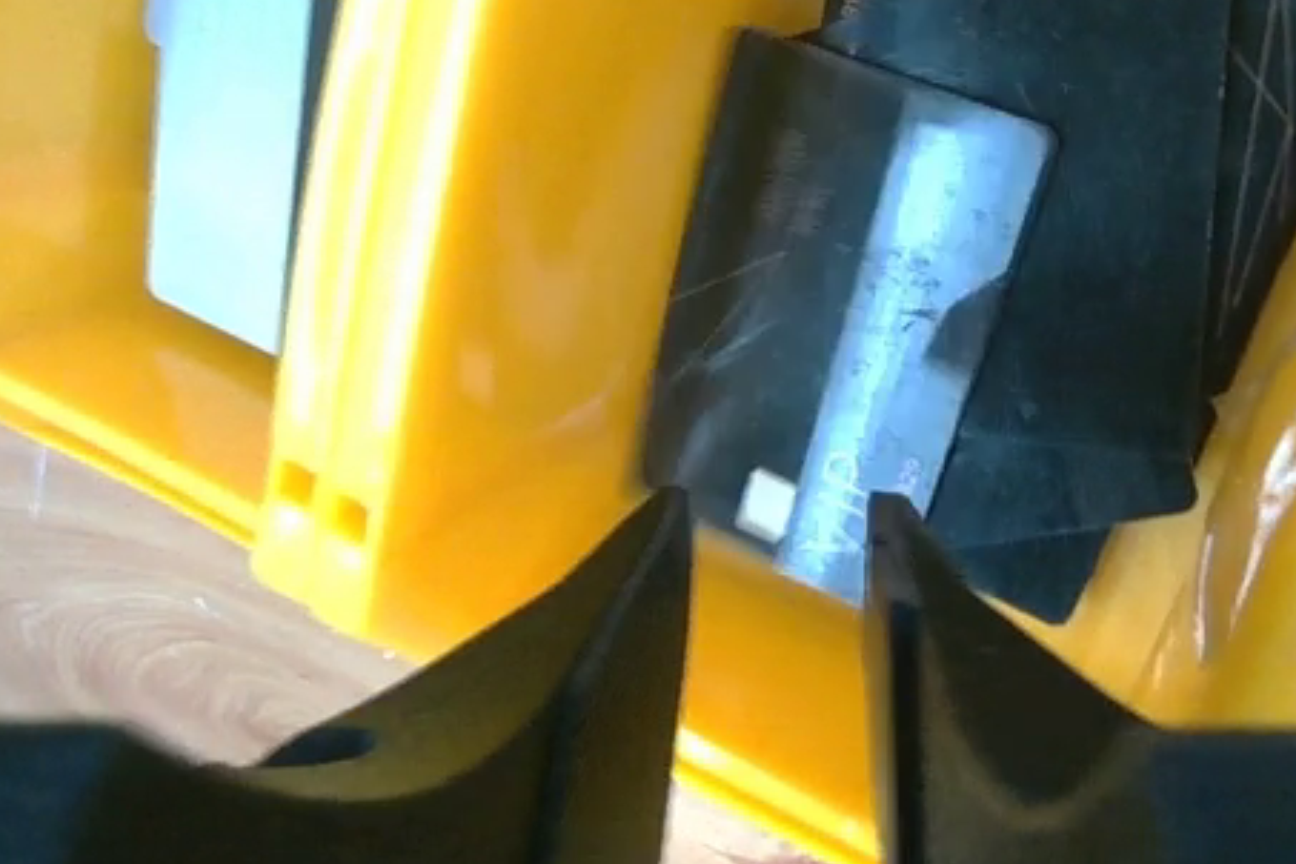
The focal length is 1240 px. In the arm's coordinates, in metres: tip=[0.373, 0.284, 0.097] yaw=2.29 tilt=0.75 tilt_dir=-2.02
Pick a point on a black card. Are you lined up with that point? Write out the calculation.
Black card: at (871, 181)
Going straight down, the gripper lands at: (904, 427)
Gap right in the picture ≈ -0.005 m
Gap up in the picture ≈ 0.038 m
Picture right, in the arm's axes = (cos(yaw), sin(yaw)) = (cos(2.29), sin(2.29)) = (-0.659, 0.752)
Picture up, in the arm's axes = (-sin(yaw), cos(yaw)) = (-0.752, -0.659)
Move = gap right × picture right + gap up × picture up = -0.005 × (-0.659, 0.752) + 0.038 × (-0.752, -0.659) = (-0.025, -0.029) m
Target = tip + move = (0.373, 0.284) + (-0.025, -0.029) = (0.348, 0.255) m
Length of the move = √((-0.025)² + (-0.029)²) = 0.038 m
Lined up (within 0.02 m)? 0.038 ≥ 0.02, so no
